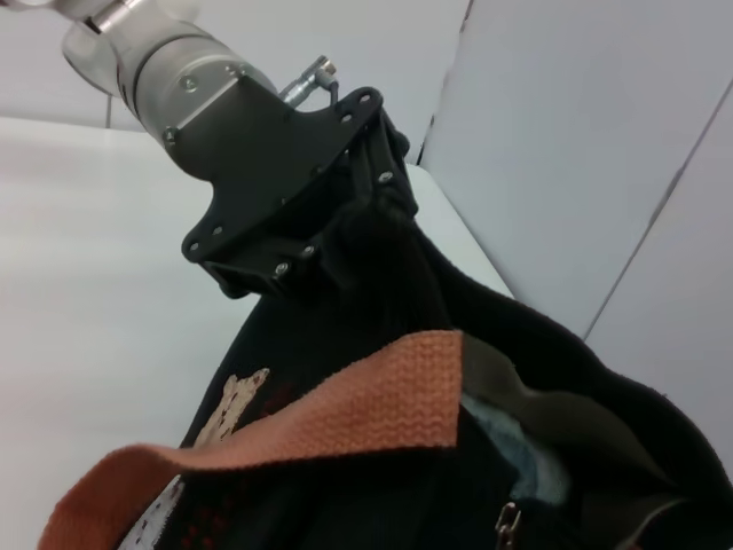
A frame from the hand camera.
What's the camera depth reading for the grey wall panel at <597, 148> (mm)?
=> 645 mm.
What's the camera depth reading for pixel <446, 179> (mm)?
=> 905 mm.
What's the camera depth reading for pixel <253, 204> (mm)?
=> 224 mm.
What's the camera depth reading for pixel <543, 141> (mm)?
=> 719 mm.
What's the camera depth reading for pixel <209, 334> (mm)?
=> 568 mm.
What's the camera depth reading for pixel <517, 175> (mm)?
=> 759 mm.
